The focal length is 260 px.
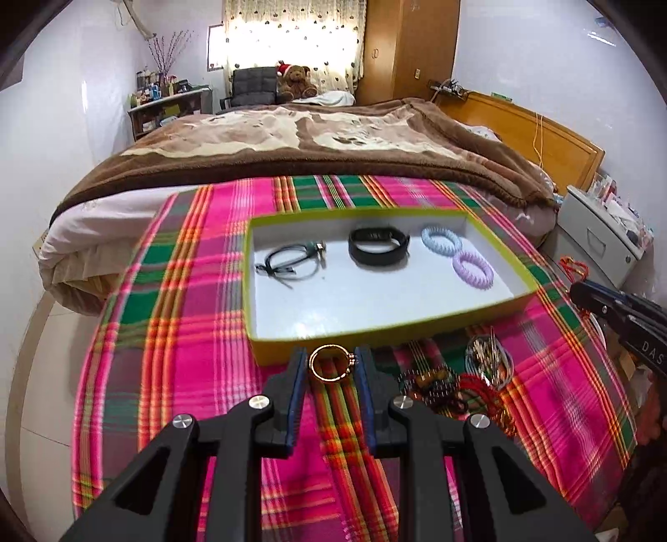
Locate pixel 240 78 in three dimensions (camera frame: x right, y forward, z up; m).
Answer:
(-0.825, 1.679, 1.937)

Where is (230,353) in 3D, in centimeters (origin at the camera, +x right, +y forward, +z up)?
(-7.2, 17.4, -4.9)

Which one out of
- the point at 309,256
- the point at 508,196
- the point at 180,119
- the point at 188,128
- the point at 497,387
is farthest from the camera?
the point at 180,119

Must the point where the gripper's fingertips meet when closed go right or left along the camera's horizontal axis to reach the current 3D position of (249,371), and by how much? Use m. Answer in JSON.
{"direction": "left", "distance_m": 0.056}

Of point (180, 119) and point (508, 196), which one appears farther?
point (180, 119)

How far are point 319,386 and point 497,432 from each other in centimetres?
12.6

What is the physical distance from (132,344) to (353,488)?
198 mm

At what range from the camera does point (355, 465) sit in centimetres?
12.8

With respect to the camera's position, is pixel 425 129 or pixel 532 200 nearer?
pixel 532 200

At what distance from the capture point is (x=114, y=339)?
16.2 centimetres

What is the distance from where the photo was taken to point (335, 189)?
1.210ft

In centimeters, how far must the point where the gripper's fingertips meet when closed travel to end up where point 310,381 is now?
4.8

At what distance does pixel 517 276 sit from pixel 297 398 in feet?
0.898

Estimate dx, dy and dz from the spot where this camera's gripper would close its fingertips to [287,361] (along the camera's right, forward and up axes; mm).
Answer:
(-29, 39, -16)

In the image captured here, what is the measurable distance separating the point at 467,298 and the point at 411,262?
2.78 inches

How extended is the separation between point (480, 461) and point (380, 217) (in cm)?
26.7

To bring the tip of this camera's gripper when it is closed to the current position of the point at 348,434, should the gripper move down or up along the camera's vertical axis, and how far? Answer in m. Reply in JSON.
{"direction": "down", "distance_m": 0.057}

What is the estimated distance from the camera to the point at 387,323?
20.3 centimetres

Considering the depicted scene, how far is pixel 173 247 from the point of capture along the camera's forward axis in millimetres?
254

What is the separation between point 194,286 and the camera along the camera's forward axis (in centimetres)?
21.6

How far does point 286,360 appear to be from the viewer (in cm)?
16.8

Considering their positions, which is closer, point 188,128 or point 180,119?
point 188,128

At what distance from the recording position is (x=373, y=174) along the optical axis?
53.4 cm

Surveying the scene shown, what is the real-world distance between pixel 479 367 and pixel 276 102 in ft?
8.210

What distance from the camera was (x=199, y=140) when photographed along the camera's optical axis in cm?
71.3

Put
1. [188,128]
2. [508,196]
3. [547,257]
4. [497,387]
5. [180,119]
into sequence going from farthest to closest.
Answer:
[180,119] → [188,128] → [547,257] → [508,196] → [497,387]

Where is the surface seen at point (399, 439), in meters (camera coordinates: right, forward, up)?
(0.020, 0.063, -0.044)
